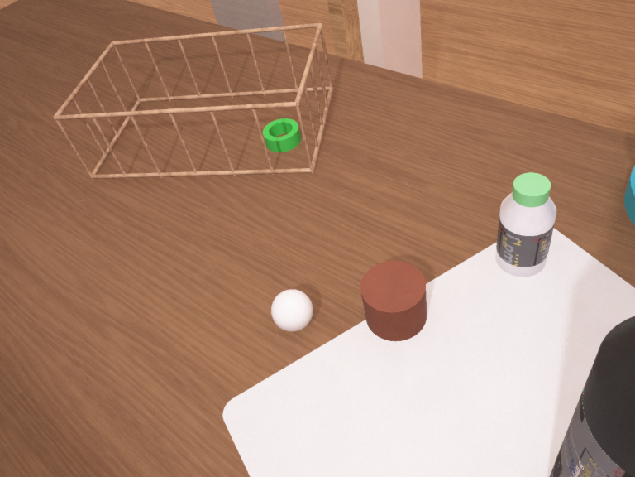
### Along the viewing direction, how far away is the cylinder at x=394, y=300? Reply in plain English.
It's about 47.6 centimeters away.

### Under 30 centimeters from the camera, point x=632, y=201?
No.

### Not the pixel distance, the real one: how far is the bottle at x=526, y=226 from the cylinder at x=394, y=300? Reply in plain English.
The distance is about 13.1 centimeters.

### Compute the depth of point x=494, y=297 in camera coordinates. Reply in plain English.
Roughly 51.5 centimeters.

